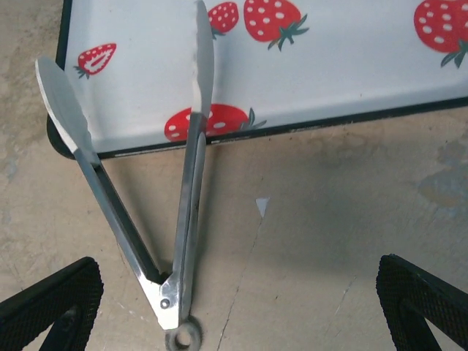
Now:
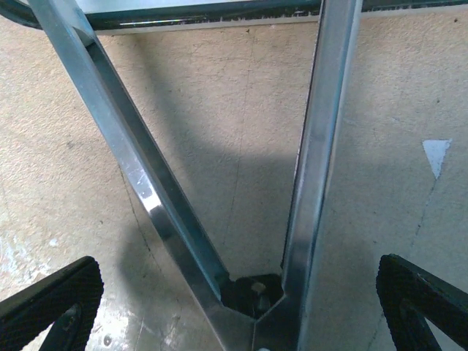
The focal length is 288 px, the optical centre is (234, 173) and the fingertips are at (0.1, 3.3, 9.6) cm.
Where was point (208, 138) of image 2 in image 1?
[153, 206]
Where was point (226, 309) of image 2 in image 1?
[148, 281]
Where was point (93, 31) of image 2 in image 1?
[100, 160]
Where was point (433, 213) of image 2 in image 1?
[261, 235]
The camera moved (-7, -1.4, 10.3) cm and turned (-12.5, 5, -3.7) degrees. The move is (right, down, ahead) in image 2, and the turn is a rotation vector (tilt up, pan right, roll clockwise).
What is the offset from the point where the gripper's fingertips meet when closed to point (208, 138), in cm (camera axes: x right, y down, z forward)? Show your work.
Same point in image 1: (153, 206)
Lens distortion: small
With the camera's turn undone = (153, 206) rotated by (12.5, -5, 3.7) degrees = (125, 137)
Parallax in x = 125 - 208 = -83 px
Pixels from centre = 125 - 234 = -109 px
Depth = (focal length × move right - pixels from centre × move ahead) / parallax = (288 × (-7) - (-109) × 10.3) / (-83) = (-2016 - (-1122.7)) / (-83) = -893.3 / (-83) = 10.8 cm
Right of the camera = (x - centre x) × depth / focal length = (208 - 234) × 10.8 / 288 = -1.0 cm
Down from the camera = (y - centre y) × depth / focal length = (138 - 173) × 10.8 / 288 = -1.3 cm
From the fingertips = (right, down, depth) - fingertips = (-1.0, -1.3, 10.8) - (0.1, 3.3, 9.6) = (-1.1, -4.6, 1.2) cm
Between the fingers? no
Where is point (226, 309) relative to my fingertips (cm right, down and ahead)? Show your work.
Same point in image 1: (148, 281)
Lens distortion: small
With the camera's turn undone = (148, 281) rotated by (12.5, -5, 3.7) degrees = (121, 210)
Parallax in x = 121 - 226 = -105 px
Pixels from centre = 121 - 234 = -113 px
Depth = (focal length × move right - pixels from centre × move ahead) / parallax = (288 × (-7) - (-113) × 10.3) / (-105) = (-2016 - (-1163.9)) / (-105) = -852.1 / (-105) = 8.1 cm
Right of the camera = (x - centre x) × depth / focal length = (226 - 234) × 8.1 / 288 = -0.2 cm
Down from the camera = (y - centre y) × depth / focal length = (309 - 173) × 8.1 / 288 = 3.8 cm
From the fingertips = (right, down, depth) - fingertips = (-0.2, 3.8, 8.1) - (0.1, 3.3, 9.6) = (-0.3, 0.5, -1.5) cm
Between the fingers? yes
